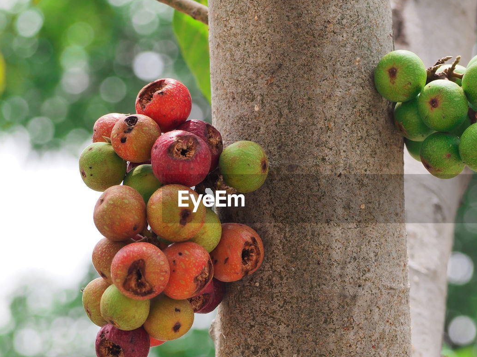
gripper aperture needed for the ripe fig at (187, 270)? (Unit: inches) Answer: Approximately 1.3 in
Need depth of the cluster of figs at (164, 223) from the camera. (Unit: inches) Answer: Approximately 16.2 in
Tell me the distance from the viewpoint to the ripe fig at (187, 270). (Unit: inches) Answer: Approximately 16.2 in
